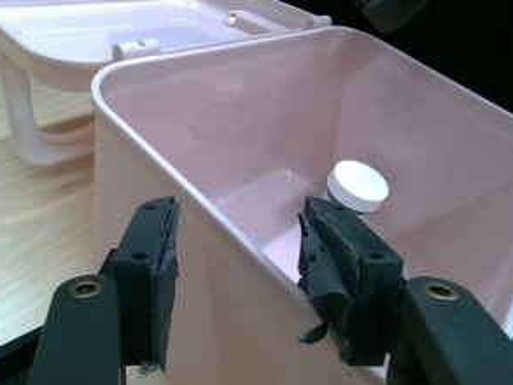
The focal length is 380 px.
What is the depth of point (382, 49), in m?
0.254
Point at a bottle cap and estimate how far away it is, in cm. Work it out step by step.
Location: (358, 186)
Edges: (333, 172), (383, 201)
Span in the image = sqrt((383 - 333)**2 + (201 - 172)**2) = 58 px
Real span ~ 3.8 cm
Depth = focal length * real span / span in the image = 380 * 3.8 / 58 = 24.9 cm
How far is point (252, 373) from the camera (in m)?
0.120
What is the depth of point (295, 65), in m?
0.252
